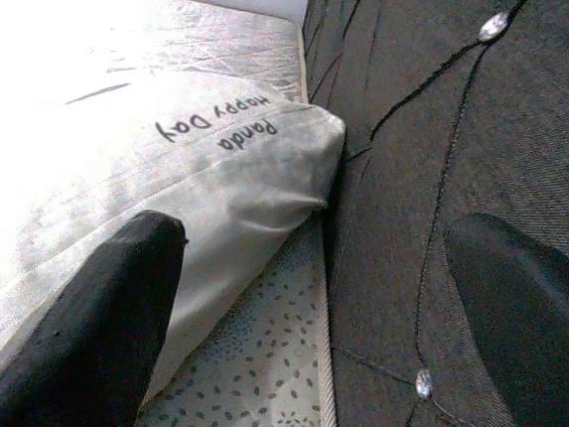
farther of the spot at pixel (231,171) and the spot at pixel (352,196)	The spot at pixel (352,196)
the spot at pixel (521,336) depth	74 mm
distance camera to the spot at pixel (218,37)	1010 mm
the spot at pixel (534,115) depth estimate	187 mm
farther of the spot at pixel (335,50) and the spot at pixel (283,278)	The spot at pixel (335,50)
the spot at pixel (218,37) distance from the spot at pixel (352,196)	751 mm
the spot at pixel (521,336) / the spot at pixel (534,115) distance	151 mm
